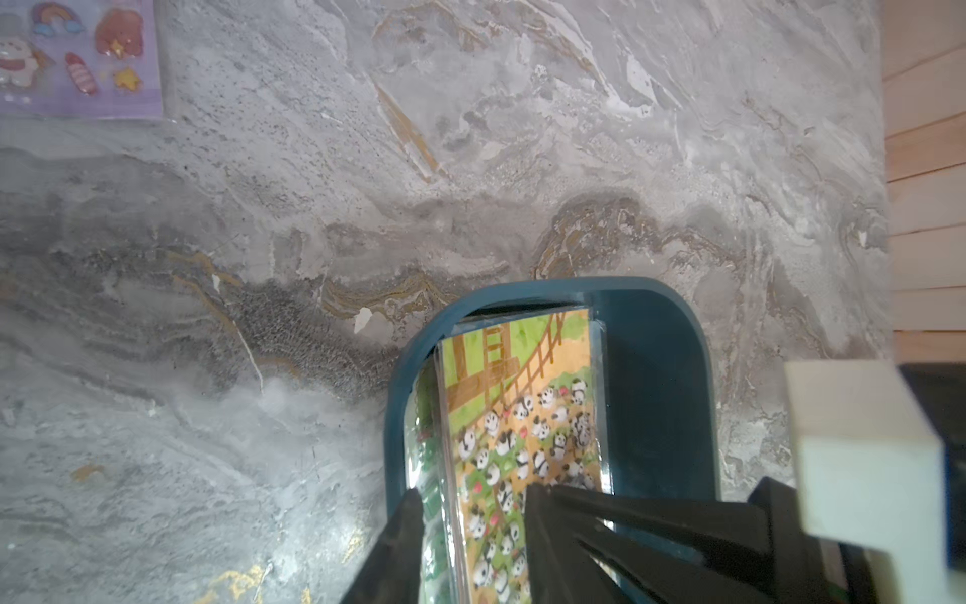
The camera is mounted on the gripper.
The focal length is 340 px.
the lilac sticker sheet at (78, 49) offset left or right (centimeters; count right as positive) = -15
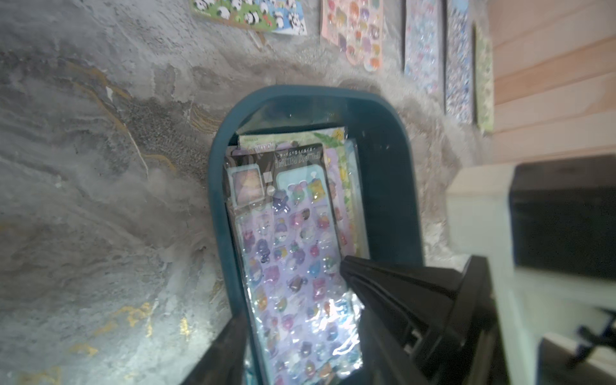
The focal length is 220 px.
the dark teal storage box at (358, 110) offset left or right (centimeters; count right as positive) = +4
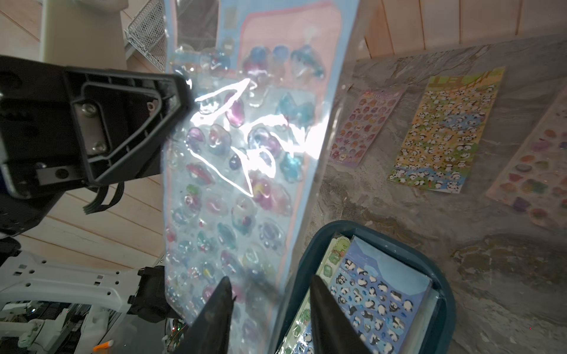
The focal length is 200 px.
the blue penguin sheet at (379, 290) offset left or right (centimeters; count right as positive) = +14
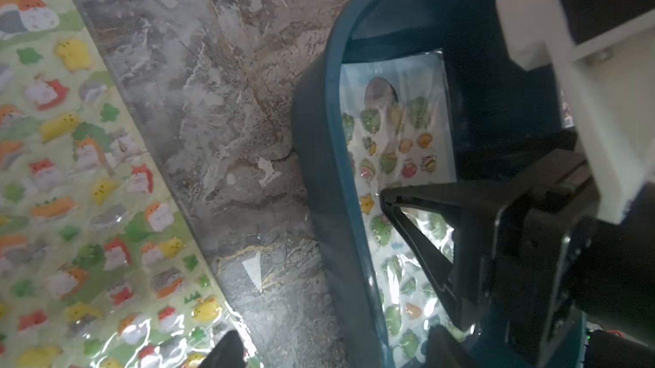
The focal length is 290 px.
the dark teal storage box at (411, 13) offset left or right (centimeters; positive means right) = +4
